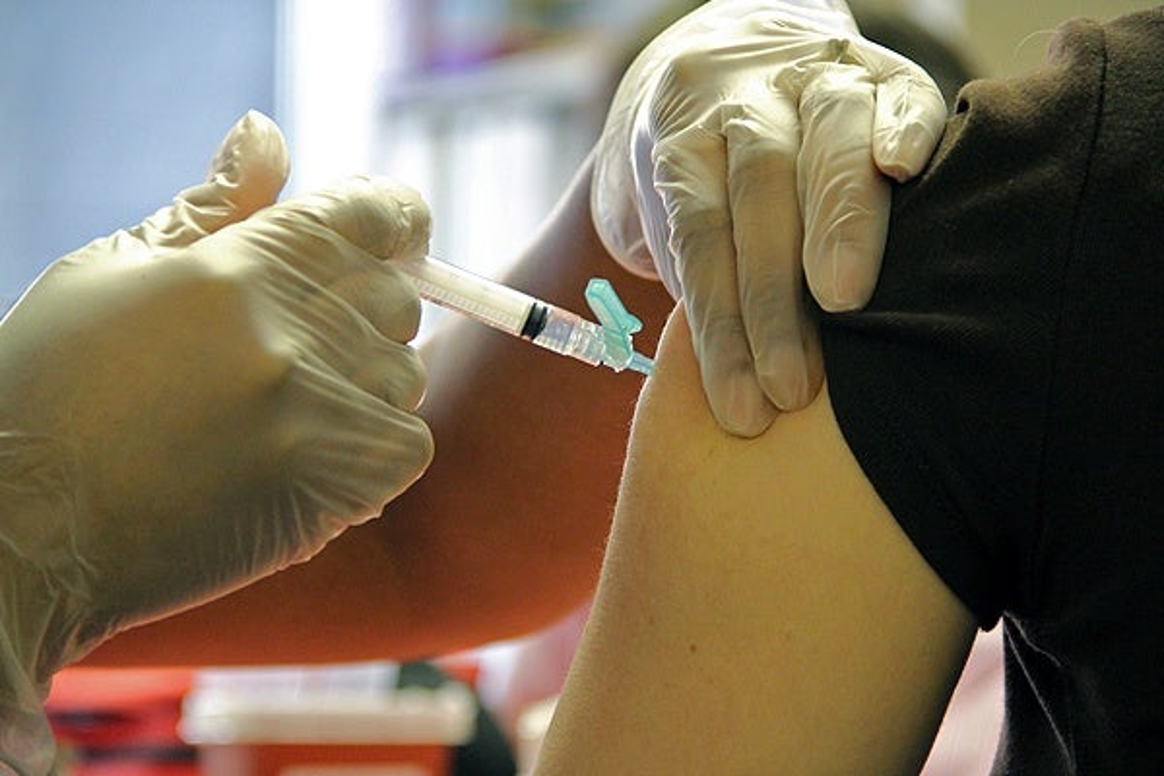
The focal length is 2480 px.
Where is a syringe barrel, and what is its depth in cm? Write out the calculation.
Pixel: (470, 293)
Edges: (400, 264), (528, 317)
Span in pixels = √((528 - 400)² + (317 - 264)²) = 139 px
Real span ≈ 3.8 cm
Depth = focal length · real span / span in pixels = 2480 · 3.8 / 139 = 67.8 cm
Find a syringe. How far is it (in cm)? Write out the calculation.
Pixel: (536, 315)
Edges: (396, 264), (652, 361)
Span in pixels = √((652 - 396)² + (361 - 264)²) = 274 px
Real span ≈ 7.5 cm
Depth = focal length · real span / span in pixels = 2480 · 7.5 / 274 = 67.9 cm
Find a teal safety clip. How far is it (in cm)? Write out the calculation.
Pixel: (615, 326)
Edges: (592, 278), (637, 371)
Span in pixels = √((637 - 592)² + (371 - 278)²) = 103 px
Real span ≈ 2.8 cm
Depth = focal length · real span / span in pixels = 2480 · 2.8 / 103 = 67.4 cm
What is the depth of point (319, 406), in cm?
64.7
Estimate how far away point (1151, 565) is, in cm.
53.3
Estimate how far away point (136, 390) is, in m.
0.633
